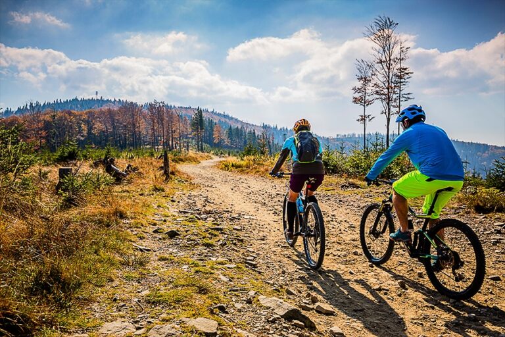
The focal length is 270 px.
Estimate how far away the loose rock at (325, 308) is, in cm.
351.8
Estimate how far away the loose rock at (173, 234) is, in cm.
573.0
